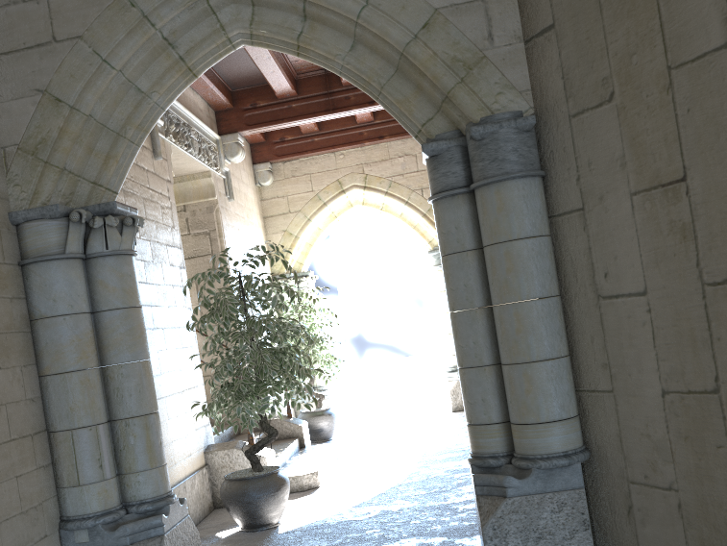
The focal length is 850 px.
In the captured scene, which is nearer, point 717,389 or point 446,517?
point 717,389

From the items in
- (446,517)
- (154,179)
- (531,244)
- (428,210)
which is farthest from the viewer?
(428,210)

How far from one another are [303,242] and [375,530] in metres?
5.30

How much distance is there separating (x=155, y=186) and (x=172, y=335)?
0.98m

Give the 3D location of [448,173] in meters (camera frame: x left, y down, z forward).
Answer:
(-0.33, -0.39, 3.45)

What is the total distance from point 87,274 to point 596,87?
2134 millimetres

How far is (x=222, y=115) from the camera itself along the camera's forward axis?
7689 millimetres

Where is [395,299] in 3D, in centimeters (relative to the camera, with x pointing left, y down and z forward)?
(-40, 34, 1098)

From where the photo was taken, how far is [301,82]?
7.65 meters

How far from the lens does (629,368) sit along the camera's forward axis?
3.07 metres

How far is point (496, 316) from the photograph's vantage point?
334 cm

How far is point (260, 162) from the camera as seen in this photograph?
9157mm

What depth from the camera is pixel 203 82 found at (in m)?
6.80

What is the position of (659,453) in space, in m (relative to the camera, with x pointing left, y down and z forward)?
(-1.02, 0.63, 2.97)

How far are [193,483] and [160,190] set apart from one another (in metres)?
1.92

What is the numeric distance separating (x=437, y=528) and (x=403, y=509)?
0.53 metres

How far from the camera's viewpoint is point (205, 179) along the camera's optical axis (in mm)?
7164

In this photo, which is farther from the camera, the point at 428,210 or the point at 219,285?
the point at 428,210

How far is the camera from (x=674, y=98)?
276 centimetres

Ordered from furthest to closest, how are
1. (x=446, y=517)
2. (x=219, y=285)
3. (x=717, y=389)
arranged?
1. (x=219, y=285)
2. (x=446, y=517)
3. (x=717, y=389)

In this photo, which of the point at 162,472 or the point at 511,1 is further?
the point at 162,472

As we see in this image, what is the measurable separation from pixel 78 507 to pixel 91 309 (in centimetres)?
82

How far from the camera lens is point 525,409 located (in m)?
3.24
